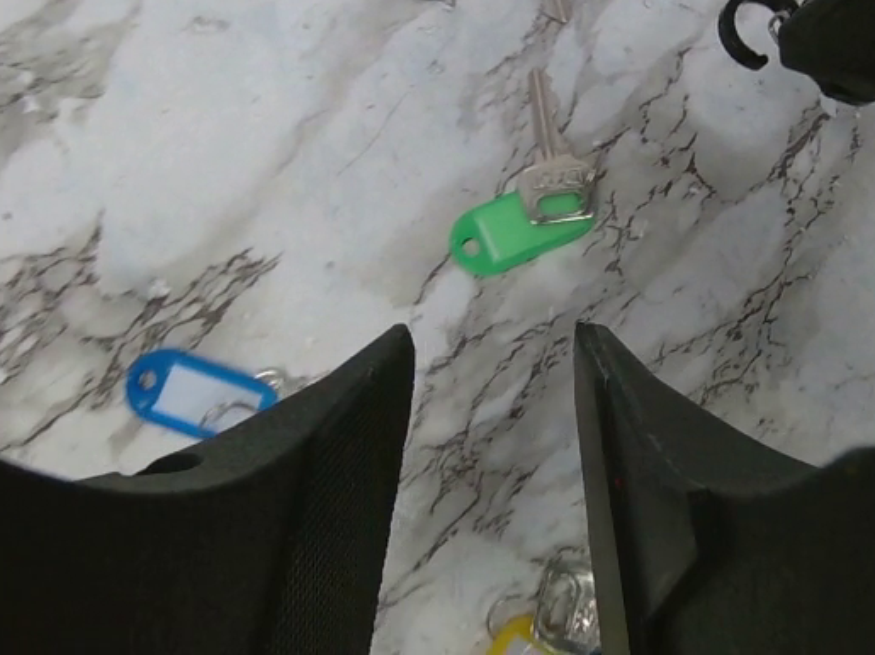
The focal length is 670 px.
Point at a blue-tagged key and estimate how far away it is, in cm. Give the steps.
Position in the image: (186, 392)
Edges: (185, 434), (210, 361)
Size in pixels = sqrt((210 - 185)^2 + (434 - 361)^2) = 77 px
True size ≈ 2.2 cm
Distance from the camera = focal length * true size / size in pixels = 670 * 2.2 / 77 = 19.1 cm
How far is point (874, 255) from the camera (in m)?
0.214
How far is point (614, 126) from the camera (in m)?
0.218
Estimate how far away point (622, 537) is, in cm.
8.2
